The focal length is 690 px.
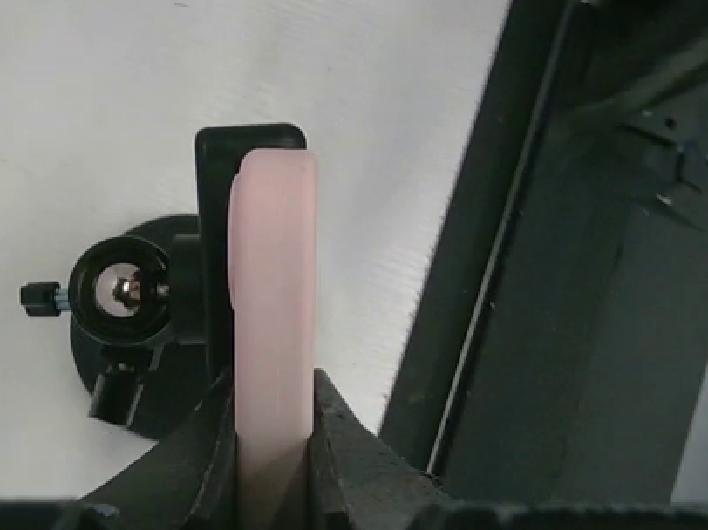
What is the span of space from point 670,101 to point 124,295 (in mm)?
337

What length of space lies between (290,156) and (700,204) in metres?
0.36

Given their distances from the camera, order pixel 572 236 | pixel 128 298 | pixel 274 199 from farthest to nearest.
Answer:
1. pixel 572 236
2. pixel 128 298
3. pixel 274 199

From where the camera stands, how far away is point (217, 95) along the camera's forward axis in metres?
0.35

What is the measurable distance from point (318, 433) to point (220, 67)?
0.942 ft

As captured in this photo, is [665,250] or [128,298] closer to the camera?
[128,298]

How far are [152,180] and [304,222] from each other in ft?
0.82

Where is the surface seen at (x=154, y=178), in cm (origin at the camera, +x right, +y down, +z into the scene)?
(-10.1, -4.3, 33.9)

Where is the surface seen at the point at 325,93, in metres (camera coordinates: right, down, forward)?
(-0.016, -0.090, 0.367)

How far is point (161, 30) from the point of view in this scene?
0.35 meters

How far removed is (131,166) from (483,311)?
19.9 centimetres

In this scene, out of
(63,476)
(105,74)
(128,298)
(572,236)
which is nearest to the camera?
(128,298)

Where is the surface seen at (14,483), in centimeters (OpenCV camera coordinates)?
(-16.2, 10.4, 30.5)

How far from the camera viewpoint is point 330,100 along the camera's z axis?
1.203ft

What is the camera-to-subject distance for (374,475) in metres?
0.09

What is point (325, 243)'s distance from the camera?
0.36 m

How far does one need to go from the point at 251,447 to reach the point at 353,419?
0.02 meters

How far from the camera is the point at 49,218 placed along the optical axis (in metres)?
0.32

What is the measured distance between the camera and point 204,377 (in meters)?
0.33

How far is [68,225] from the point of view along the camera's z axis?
0.33m

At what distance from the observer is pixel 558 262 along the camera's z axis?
384mm

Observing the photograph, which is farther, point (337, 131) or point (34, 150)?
point (337, 131)
